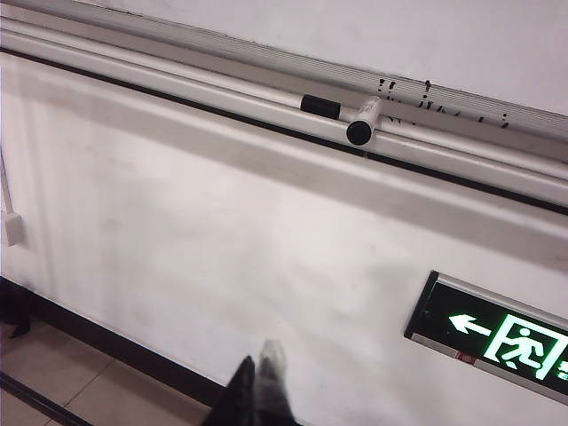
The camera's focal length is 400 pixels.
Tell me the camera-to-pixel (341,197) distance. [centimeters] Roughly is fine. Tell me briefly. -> Pixel (341,197) is at a depth of 74 cm.
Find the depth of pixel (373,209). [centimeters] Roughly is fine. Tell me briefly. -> Along the camera's viewing axis, pixel (373,209) is 73 cm out.
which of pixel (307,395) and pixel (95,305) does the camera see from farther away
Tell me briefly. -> Comparing how far pixel (307,395) and pixel (95,305) are from the camera, the farther is pixel (95,305).
